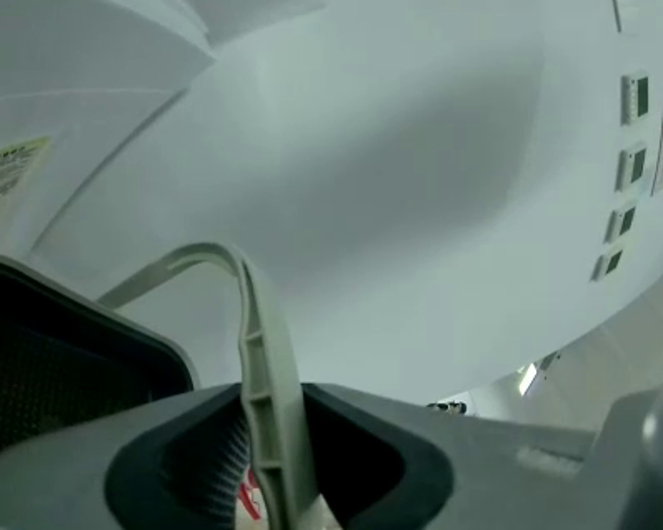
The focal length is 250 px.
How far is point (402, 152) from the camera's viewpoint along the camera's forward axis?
0.283m

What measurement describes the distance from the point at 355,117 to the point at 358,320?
33.1cm

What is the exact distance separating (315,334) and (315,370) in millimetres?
144

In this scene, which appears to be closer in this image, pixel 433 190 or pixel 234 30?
pixel 234 30

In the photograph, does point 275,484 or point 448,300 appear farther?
point 448,300

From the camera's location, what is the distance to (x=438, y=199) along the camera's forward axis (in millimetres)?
329

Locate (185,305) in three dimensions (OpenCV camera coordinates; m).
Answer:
(-0.247, 0.073, 0.380)

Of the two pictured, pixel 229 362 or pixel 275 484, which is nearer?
pixel 275 484

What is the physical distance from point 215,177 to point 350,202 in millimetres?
167

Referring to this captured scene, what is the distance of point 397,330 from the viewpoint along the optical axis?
0.495m

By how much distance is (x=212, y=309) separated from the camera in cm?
39.2

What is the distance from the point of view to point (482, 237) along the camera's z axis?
0.381 m

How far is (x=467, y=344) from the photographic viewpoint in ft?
1.888

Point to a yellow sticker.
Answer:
[0, 177]

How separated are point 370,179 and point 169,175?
0.801 feet

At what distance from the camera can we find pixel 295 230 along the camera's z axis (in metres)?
0.326

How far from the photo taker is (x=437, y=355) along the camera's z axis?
584 mm

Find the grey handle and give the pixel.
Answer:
(260, 330)

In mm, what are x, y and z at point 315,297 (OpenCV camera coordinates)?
(-25, 53, 406)
